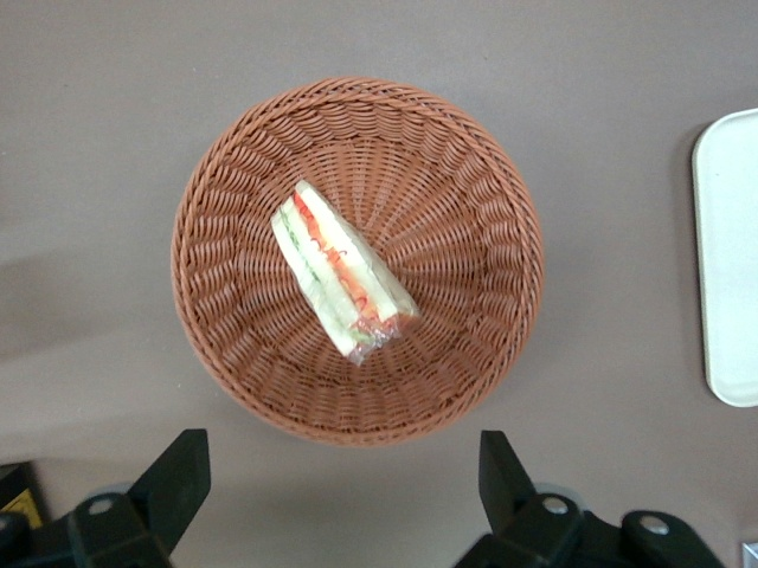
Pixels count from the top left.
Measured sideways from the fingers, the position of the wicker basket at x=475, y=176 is 8.7cm right.
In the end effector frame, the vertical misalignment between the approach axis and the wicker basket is 10.7cm up.
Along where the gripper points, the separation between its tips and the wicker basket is 22.1cm.
